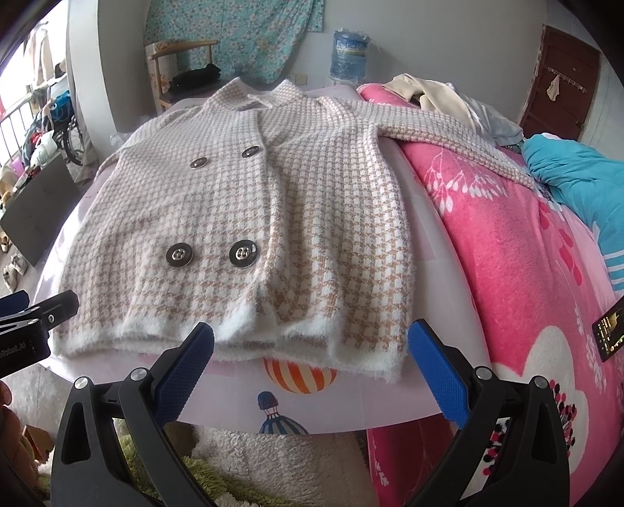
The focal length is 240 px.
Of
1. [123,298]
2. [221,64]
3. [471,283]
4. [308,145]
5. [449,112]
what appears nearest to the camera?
[123,298]

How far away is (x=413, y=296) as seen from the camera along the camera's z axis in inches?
7.88

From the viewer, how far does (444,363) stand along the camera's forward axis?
0.07m

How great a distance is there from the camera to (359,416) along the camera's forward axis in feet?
0.50

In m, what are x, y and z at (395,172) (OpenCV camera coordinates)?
(0.124, -0.124, 0.319)

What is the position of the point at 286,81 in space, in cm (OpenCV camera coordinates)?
(-6.6, -48.2, 52.5)

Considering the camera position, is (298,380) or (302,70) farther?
(302,70)

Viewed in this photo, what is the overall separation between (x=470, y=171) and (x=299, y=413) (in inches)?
16.54

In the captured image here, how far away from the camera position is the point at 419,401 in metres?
0.15

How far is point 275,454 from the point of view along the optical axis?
5.39 inches

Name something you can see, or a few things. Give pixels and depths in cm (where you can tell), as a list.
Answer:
- phone [610,332]
- teal quilt [577,183]
- pink blanket [507,242]: 22.7 cm
- coat [249,210]: 24.5 cm

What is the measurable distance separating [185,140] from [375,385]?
478 millimetres

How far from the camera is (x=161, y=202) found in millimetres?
264

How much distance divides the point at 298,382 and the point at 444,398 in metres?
0.13

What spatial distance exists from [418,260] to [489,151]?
38.4 centimetres

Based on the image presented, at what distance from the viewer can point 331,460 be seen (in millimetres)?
139

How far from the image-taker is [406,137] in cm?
38.1

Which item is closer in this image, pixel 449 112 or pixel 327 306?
pixel 327 306
